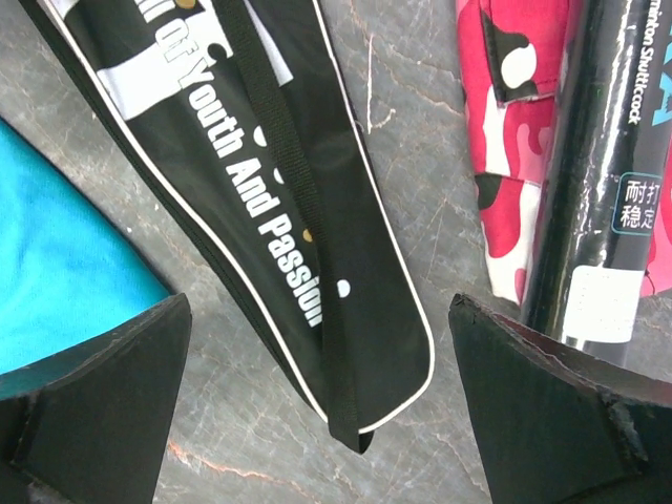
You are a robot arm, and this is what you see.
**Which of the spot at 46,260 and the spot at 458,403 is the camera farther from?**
spot at 458,403

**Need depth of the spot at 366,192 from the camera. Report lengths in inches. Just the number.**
12.2

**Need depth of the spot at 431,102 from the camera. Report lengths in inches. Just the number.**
13.0

